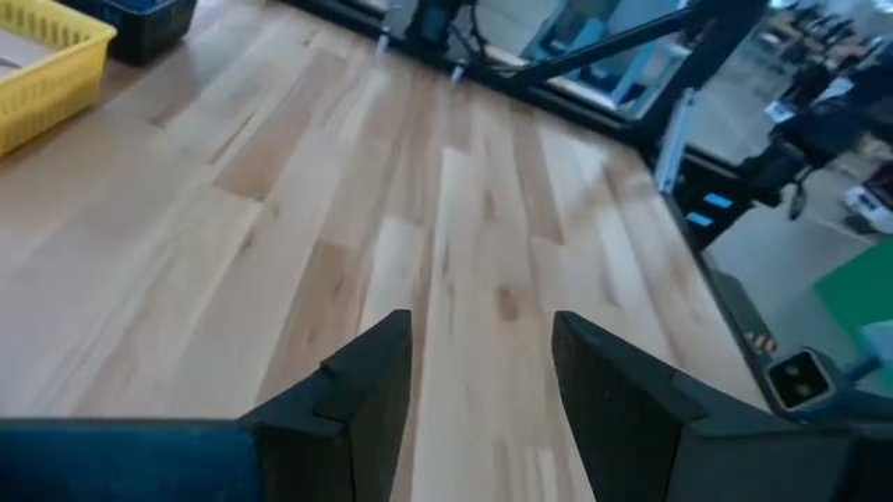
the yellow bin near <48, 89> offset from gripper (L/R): Left: 25.8 centimeters.
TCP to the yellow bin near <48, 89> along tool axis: 19.5 centimeters.
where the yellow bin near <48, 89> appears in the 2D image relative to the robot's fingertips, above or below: Above.
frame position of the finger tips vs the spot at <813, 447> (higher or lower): Higher.
